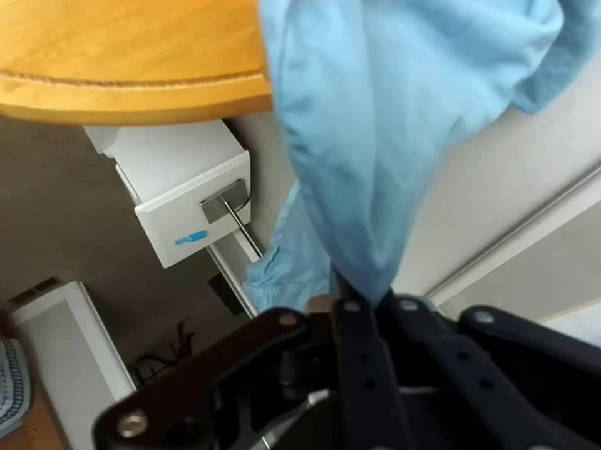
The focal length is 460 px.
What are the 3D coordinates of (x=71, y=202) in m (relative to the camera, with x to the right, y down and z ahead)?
(-0.952, -0.092, 1.856)

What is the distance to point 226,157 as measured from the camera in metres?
1.22

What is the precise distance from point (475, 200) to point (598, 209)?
0.17 metres

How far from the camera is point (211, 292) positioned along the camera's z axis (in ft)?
12.11

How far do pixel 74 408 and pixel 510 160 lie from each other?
2.23 m

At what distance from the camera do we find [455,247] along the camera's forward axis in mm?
735

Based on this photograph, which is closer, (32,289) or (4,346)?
(4,346)

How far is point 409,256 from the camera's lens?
34.52 inches

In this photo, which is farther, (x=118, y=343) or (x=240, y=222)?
(x=118, y=343)

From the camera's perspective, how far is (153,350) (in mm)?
3961

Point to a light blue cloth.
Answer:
(360, 144)

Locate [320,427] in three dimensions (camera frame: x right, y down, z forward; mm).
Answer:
(4, 38, 86)

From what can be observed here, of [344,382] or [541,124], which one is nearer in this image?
[344,382]

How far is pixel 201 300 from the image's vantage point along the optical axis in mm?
3712

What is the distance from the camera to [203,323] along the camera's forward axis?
4232 millimetres

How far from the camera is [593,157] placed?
463 mm

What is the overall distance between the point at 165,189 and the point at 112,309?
6.537 feet

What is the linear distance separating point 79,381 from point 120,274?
63.4 centimetres
